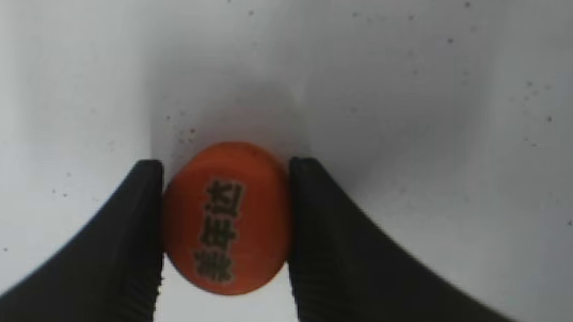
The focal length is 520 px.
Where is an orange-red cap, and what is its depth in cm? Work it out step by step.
Position in the image: (226, 216)
Edges: (226, 142), (226, 295)
Apparent size = 295 − 142 = 153 px
True size ≈ 3.2 cm
Distance = focal length × true size / apparent size = 520 × 3.2 / 153 = 10.9 cm
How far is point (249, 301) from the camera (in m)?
0.137
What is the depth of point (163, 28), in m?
0.121
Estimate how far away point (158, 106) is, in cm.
12.6
